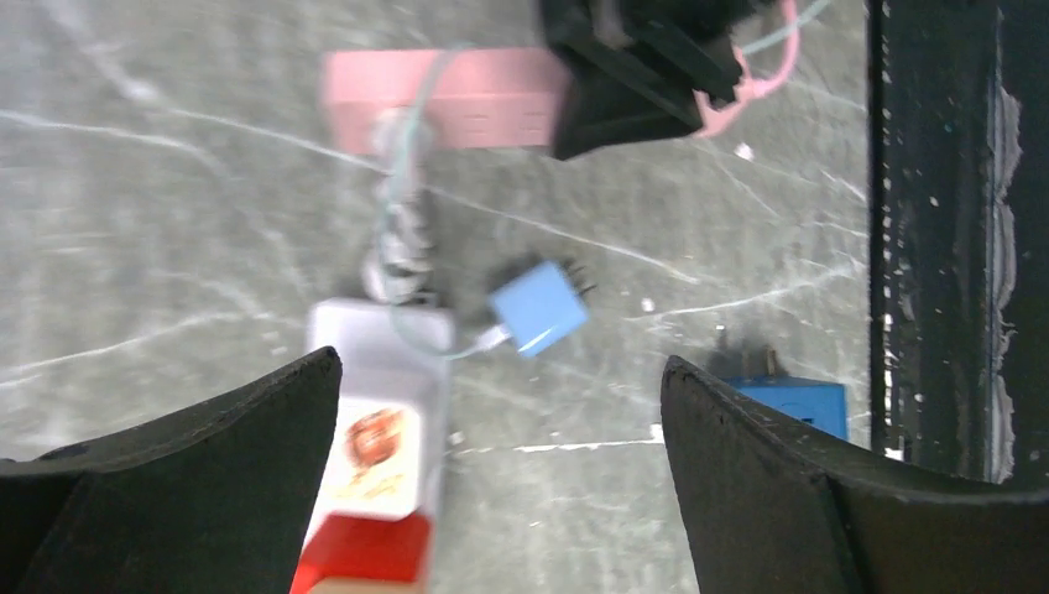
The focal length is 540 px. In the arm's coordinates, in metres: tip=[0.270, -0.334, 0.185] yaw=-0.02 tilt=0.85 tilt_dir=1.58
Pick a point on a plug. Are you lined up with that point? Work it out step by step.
Plug: pixel (537, 306)
Spot straight below the gripper: (521, 322)
Error right in the image ~ 0.008 m
Error up in the image ~ 0.009 m
Image right, in the arm's axes = (cos(yaw), sin(yaw)) = (cos(-0.02), sin(-0.02)) = (1.000, -0.020)
Image up, in the arm's axes = (-sin(yaw), cos(yaw)) = (0.020, 1.000)
Move = error right * image right + error up * image up = 0.008 * (1.000, -0.020) + 0.009 * (0.020, 1.000) = (0.008, 0.009) m
Target = tip + move = (0.270, -0.334) + (0.008, 0.009) = (0.278, -0.325) m
Length of the move = sqrt(0.008**2 + 0.009**2) = 0.012 m
Lined up (within 0.02 m)? 0.012 < 0.02, so yes
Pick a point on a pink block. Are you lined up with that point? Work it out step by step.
Pink block: pixel (492, 105)
Spot straight below the gripper: (521, 322)
Error right in the image ~ -0.012 m
Error up in the image ~ 0.101 m
Image right, in the arm's axes = (cos(yaw), sin(yaw)) = (cos(-0.02), sin(-0.02)) = (1.000, -0.020)
Image up, in the arm's axes = (-sin(yaw), cos(yaw)) = (0.020, 1.000)
Move = error right * image right + error up * image up = -0.012 * (1.000, -0.020) + 0.101 * (0.020, 1.000) = (-0.010, 0.101) m
Target = tip + move = (0.270, -0.334) + (-0.010, 0.101) = (0.260, -0.233) m
Length of the move = sqrt((-0.010)**2 + 0.101**2) = 0.101 m
Lined up (within 0.02 m)? 0.101 >= 0.02, so no
